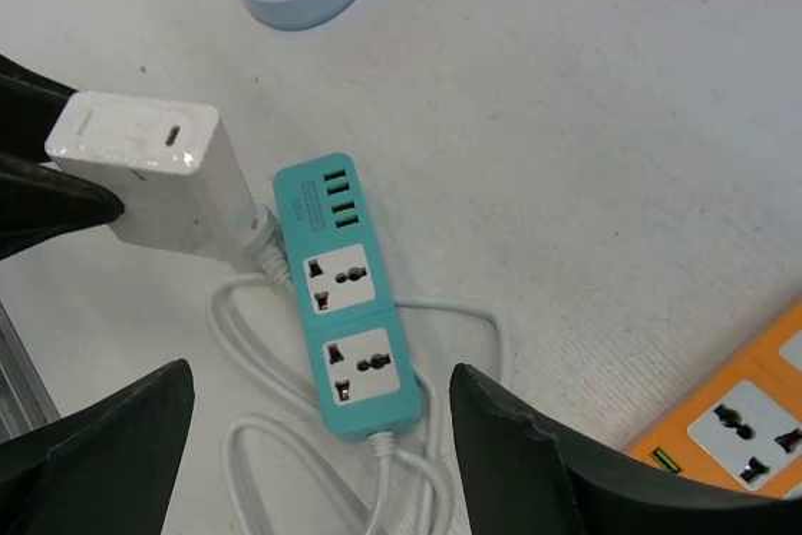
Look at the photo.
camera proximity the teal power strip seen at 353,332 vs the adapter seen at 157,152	adapter
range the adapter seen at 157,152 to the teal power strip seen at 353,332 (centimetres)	14.2
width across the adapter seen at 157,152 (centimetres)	6.9
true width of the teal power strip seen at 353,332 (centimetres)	4.8
